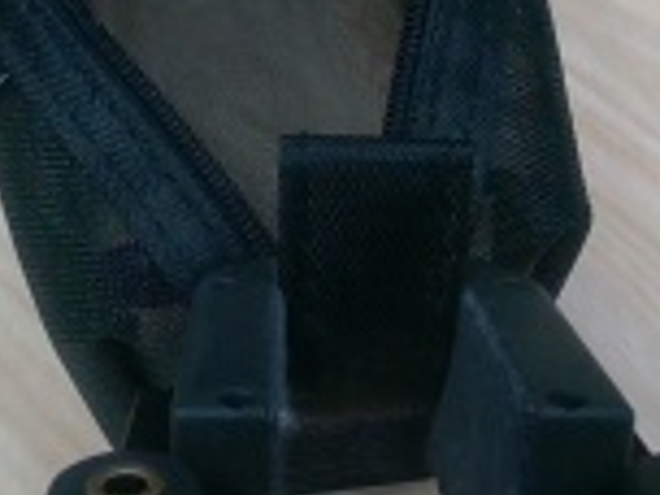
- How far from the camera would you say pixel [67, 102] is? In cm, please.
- 9.8 centimetres
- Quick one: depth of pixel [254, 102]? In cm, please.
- 20.5 centimetres
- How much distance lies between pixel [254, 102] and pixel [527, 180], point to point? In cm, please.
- 10.4 centimetres
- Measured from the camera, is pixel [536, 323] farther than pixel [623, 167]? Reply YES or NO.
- NO
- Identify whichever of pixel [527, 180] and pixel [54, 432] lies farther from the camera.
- Pixel [54, 432]
